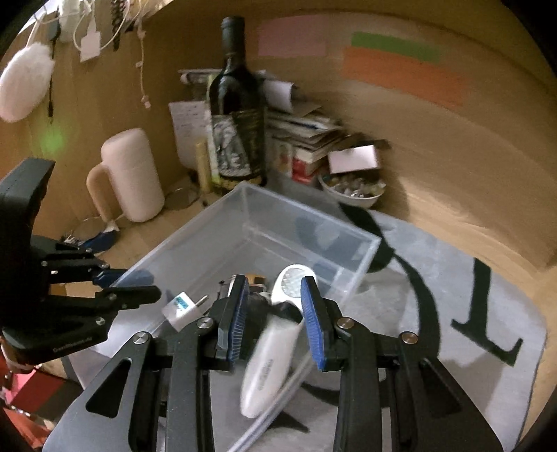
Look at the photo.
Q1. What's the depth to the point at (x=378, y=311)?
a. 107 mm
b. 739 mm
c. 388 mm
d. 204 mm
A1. d

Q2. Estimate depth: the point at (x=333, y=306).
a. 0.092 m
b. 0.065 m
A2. a

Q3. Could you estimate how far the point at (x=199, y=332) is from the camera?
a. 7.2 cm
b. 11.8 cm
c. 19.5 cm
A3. a

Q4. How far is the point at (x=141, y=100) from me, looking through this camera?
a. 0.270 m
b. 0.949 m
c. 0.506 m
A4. a

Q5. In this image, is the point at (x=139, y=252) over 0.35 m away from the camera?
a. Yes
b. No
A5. b

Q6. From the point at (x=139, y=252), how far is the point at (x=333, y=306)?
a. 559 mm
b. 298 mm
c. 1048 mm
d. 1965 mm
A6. b

